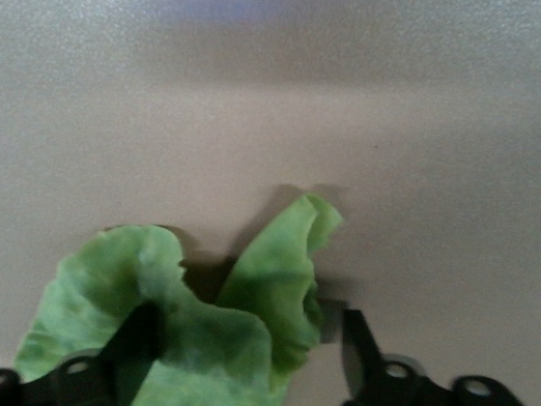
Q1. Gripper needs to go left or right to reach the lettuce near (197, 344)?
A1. left

